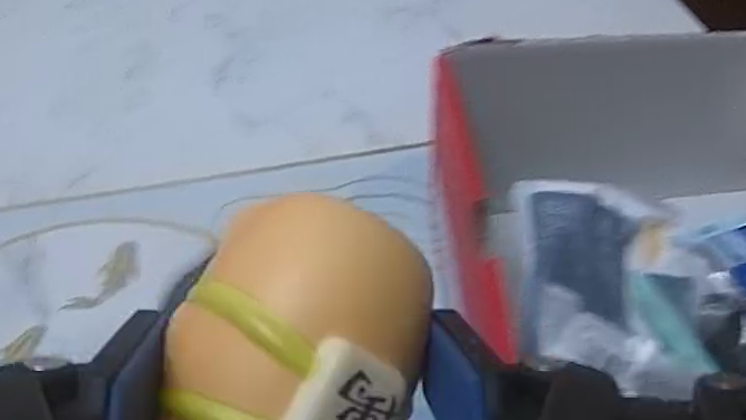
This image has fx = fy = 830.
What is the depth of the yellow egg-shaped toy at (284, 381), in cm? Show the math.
Real span: about 4.0 cm
Endpoints: (165, 358), (407, 405)
Span in the image = sqrt((407 - 165)^2 + (405 - 358)^2) = 247 px
Distance = focal length * real span / span in the image = 830 * 4.0 / 247 = 13.4 cm
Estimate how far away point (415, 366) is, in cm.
13.5
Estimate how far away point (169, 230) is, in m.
0.450
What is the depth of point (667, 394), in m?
0.297
